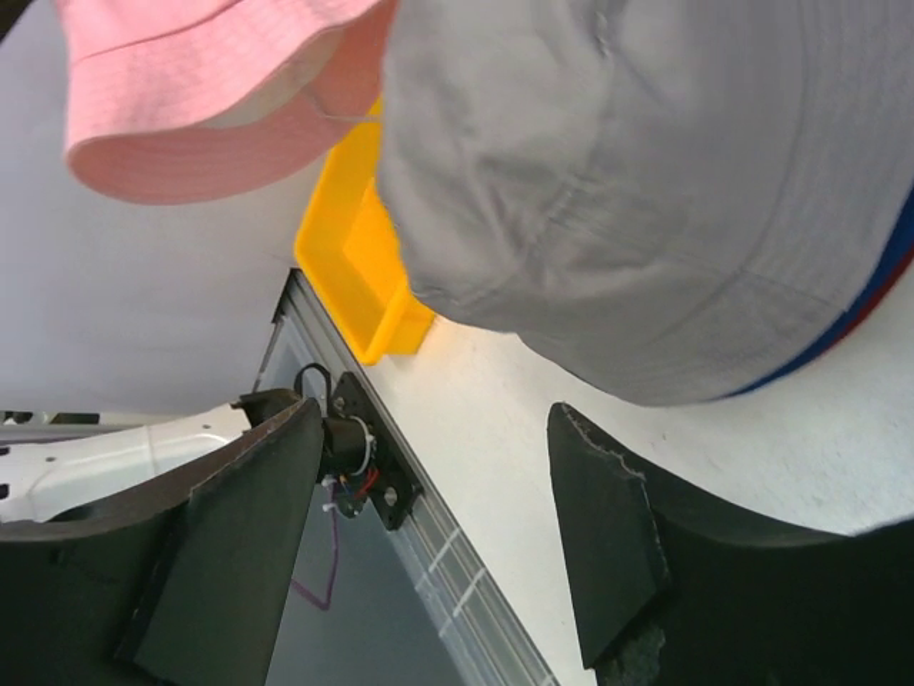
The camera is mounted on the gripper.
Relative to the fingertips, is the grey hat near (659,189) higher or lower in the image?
Higher
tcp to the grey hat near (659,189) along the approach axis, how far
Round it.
0.07 m
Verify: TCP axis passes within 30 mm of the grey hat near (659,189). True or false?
False
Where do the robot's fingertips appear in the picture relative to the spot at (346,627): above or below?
Above
